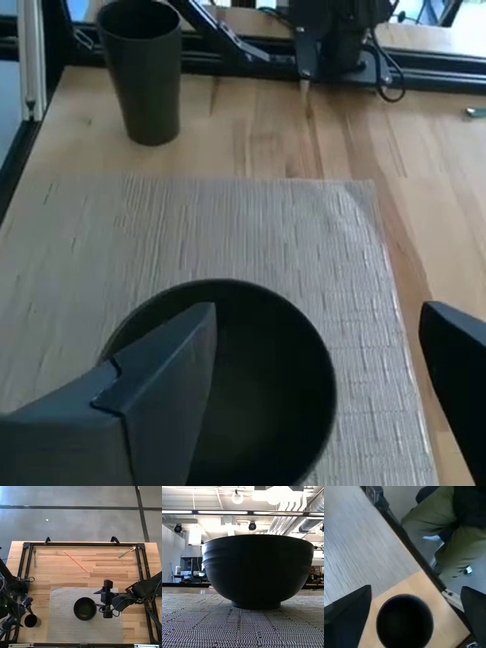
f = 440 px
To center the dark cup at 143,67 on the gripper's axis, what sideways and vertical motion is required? Left 0.144 metres / up 0.068 metres
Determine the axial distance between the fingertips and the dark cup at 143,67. 0.345 metres
